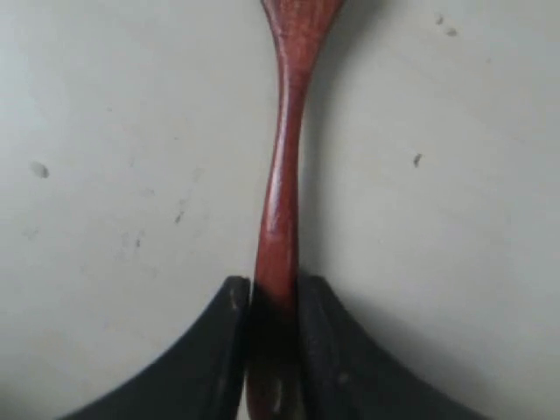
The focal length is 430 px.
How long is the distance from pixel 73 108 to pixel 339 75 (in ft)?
0.28

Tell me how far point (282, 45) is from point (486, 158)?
7.7 cm

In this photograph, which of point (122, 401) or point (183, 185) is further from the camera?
point (183, 185)

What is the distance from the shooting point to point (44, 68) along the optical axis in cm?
13.3

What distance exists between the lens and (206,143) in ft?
0.44

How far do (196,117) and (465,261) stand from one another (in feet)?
0.32

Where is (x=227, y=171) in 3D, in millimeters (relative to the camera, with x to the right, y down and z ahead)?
(-16, -6, 135)

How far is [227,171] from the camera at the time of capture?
0.14m

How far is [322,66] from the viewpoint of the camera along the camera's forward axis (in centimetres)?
14.2

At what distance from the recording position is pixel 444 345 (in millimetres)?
134

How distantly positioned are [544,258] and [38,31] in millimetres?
175

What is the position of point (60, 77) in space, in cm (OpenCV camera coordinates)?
(-6.7, -3.5, 13.4)

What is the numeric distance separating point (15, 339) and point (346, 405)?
0.10 m

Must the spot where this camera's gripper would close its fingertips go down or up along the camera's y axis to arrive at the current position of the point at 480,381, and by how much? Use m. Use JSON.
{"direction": "down", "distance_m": 0.026}

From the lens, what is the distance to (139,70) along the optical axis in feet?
0.45

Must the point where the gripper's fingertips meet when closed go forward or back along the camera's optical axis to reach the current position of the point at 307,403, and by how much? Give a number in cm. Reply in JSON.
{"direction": "back", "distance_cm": 1.9}

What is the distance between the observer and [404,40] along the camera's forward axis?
145 mm

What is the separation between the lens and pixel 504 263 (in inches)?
5.47

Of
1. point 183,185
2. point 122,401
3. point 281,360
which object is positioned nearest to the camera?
point 122,401

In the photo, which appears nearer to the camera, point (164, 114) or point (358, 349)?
point (358, 349)

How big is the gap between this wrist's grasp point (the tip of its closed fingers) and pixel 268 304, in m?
0.007

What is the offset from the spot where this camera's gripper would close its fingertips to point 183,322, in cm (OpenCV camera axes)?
(-2.8, 0.7, 0.8)

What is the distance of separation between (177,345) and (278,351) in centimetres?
4.0

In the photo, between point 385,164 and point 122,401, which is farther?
point 385,164

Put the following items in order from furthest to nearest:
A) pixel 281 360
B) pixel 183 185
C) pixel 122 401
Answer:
pixel 183 185, pixel 281 360, pixel 122 401

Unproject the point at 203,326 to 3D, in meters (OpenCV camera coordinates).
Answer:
(-0.015, 0.027, 0.087)

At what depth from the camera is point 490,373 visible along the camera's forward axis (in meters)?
0.13
